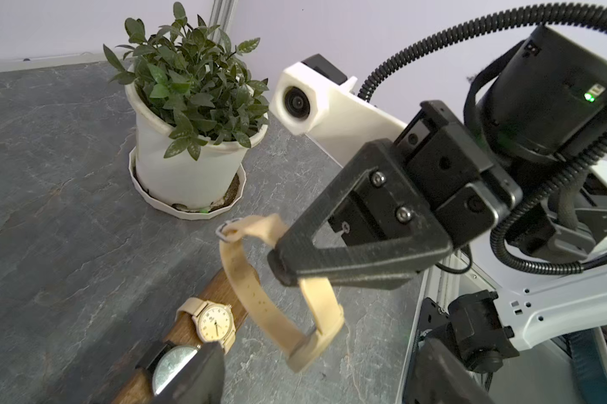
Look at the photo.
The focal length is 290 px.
[request] left or right: the brown wooden stand at pixel (134, 396) position relative to gripper in the image?
[reply] Left.
[request] which way should the gripper go, right or left, to line up with the beige watch at pixel (214, 320)?
[reply] Left.
[request] In the frame, which way do you look from the brown wooden stand at pixel (134, 396) to find the beige watch at pixel (214, 320): down or up?
[reply] Up.
